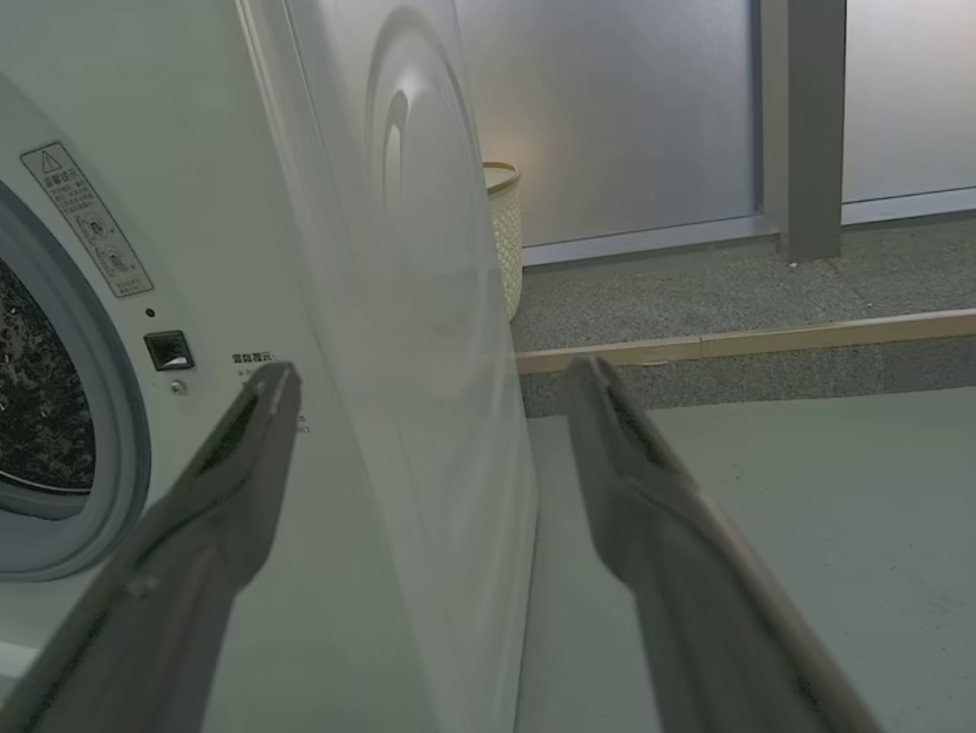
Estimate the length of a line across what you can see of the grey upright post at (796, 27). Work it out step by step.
Physical size ≈ 12.9 cm
Opposite edges: (756, 27), (846, 27)
Size in pixels = 846 − 756 = 90 px
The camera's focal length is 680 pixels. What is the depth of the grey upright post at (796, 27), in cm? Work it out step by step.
Depth = focal length × physical size / size in pixels = 680 × 12.9 / 90 = 97.5 cm
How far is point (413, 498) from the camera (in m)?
0.392
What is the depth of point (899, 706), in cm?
55.5
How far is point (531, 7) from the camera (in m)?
1.156
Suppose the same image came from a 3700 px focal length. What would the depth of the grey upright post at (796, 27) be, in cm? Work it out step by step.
Depth = focal length × physical size / size in pixels = 3700 × 12.9 / 90 = 530.3 cm
